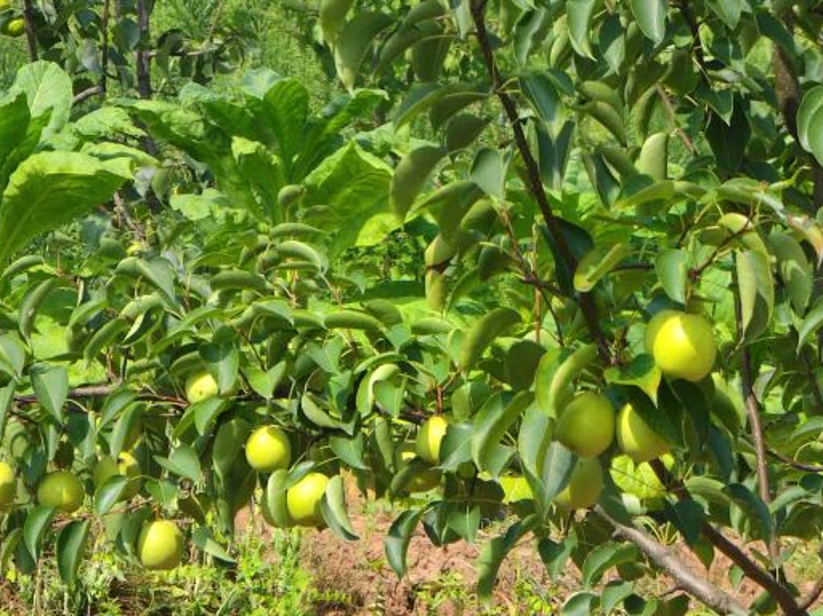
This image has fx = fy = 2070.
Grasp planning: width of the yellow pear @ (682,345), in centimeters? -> Roughly 7.2 cm.
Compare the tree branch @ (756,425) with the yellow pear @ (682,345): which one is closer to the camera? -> The yellow pear.
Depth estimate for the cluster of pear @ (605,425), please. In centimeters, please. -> Roughly 194.7 cm.
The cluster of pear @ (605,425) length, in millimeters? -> Roughly 235 mm.
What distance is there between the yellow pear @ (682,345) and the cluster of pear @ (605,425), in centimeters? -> Roughly 10.5 cm.
